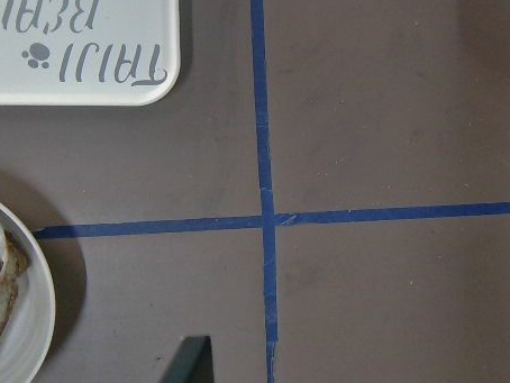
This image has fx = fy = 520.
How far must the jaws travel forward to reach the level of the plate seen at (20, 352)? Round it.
24 centimeters.
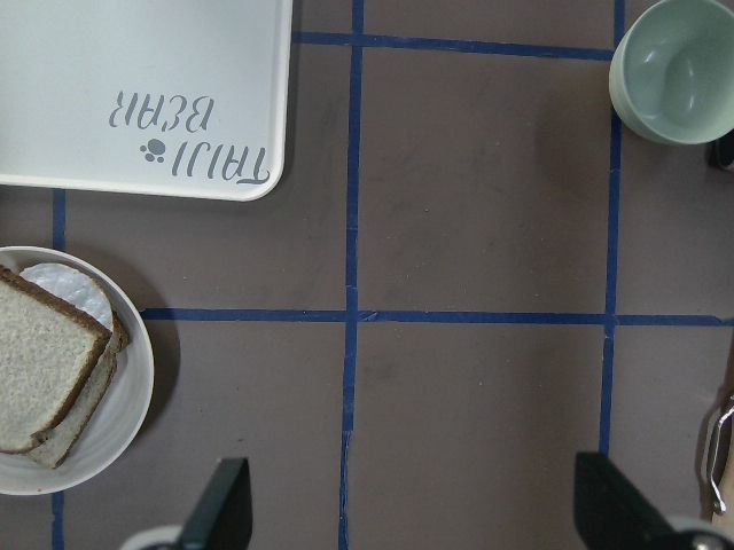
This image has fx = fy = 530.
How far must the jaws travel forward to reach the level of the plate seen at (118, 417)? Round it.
28 centimeters.
